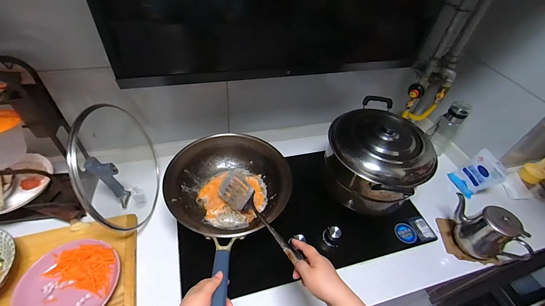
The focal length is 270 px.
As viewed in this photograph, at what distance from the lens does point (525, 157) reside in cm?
95.8

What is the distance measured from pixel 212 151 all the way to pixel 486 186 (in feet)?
3.061

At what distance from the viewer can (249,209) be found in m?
0.737

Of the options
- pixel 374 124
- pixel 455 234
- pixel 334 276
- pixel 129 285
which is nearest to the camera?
pixel 334 276

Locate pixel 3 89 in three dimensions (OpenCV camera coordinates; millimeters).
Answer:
(-606, -143, 599)

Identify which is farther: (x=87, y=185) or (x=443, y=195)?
(x=443, y=195)

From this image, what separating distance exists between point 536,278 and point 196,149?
132.6 centimetres

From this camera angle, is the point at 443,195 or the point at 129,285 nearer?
the point at 129,285

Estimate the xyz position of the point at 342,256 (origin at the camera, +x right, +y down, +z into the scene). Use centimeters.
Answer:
(24.4, 35.9, 92.3)

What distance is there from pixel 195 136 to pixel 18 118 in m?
0.519

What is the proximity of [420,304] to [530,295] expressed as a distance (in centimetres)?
60.1

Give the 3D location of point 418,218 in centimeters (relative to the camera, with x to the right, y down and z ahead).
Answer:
(47.0, 21.1, 85.5)

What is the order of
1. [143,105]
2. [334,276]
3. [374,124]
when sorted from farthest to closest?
[143,105]
[374,124]
[334,276]

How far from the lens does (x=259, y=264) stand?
836 mm

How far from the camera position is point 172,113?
3.250ft

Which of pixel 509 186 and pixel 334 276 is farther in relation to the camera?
pixel 509 186

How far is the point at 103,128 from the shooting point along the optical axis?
0.844 m

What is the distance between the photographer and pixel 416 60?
3.171ft

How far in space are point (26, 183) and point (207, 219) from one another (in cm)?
50.2

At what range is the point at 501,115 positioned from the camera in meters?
0.896

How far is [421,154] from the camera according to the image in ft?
2.326

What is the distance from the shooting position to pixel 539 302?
1.002 m

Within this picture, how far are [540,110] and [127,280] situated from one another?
4.077ft
